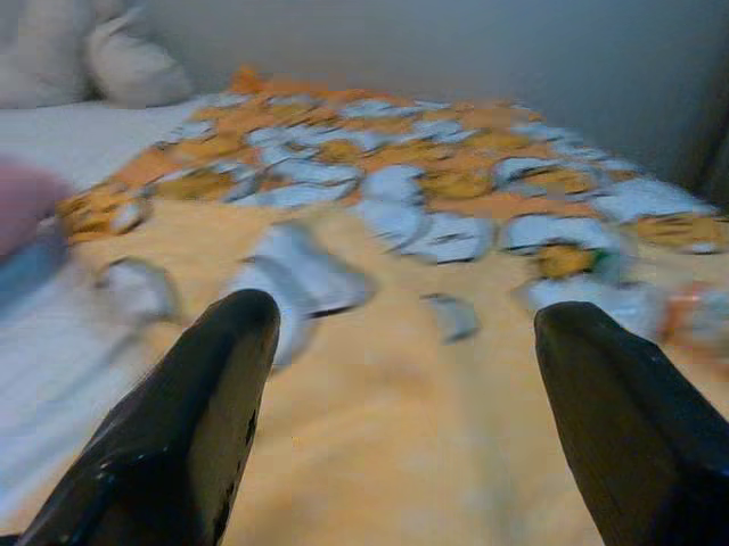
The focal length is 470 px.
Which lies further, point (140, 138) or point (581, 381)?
point (140, 138)

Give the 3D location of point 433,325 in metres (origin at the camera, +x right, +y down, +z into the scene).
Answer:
(0.040, 0.030, 0.278)

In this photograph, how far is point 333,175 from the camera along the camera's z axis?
0.68 meters

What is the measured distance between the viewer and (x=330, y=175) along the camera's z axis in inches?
26.89

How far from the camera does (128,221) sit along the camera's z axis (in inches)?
17.98

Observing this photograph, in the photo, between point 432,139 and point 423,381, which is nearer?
point 423,381

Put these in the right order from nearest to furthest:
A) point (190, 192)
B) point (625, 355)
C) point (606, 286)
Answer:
point (625, 355)
point (606, 286)
point (190, 192)

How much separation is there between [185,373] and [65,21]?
128.2cm

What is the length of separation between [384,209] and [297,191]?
13.2 cm

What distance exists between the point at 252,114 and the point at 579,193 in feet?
2.26

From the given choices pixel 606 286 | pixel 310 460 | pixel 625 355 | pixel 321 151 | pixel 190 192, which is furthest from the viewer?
pixel 321 151

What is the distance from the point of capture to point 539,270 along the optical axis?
444 millimetres

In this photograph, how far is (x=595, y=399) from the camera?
7.7cm

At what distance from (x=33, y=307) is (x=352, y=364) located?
0.32 meters

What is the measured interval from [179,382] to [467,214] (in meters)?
0.52

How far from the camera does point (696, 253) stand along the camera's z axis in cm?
48.6

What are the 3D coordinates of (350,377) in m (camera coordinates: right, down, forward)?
(-0.009, 0.057, 0.259)

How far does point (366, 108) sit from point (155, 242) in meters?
0.77

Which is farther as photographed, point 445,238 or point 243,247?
point 445,238

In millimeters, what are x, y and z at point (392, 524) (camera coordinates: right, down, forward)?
(11, 107, 198)

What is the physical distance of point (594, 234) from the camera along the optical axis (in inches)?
20.11

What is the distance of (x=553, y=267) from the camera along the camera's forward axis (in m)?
0.45

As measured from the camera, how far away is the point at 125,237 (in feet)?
1.41
